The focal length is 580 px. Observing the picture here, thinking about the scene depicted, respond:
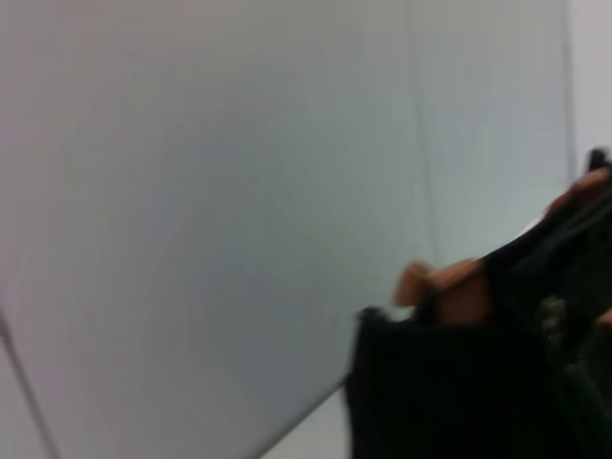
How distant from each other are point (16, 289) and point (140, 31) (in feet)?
0.580

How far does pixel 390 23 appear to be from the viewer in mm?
542

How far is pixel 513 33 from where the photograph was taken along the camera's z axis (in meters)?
0.714

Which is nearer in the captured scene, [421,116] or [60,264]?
[60,264]

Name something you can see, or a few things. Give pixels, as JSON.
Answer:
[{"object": "zipper", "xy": [552, 316]}]

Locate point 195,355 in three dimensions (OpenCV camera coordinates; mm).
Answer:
(-83, 98, 464)

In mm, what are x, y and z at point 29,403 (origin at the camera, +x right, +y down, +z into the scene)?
(-173, 110, 377)

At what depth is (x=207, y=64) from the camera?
1.349 feet

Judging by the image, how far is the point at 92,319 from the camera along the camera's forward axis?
0.395 meters

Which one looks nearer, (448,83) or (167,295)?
(167,295)

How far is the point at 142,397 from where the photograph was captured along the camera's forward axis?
438 millimetres

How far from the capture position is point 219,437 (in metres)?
0.506

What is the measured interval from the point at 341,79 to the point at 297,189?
0.345ft

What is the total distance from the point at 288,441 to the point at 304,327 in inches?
4.45

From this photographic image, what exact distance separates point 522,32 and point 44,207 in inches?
24.36

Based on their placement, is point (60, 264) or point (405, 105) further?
point (405, 105)

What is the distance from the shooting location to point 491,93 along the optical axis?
70.5cm

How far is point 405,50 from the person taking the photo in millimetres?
568
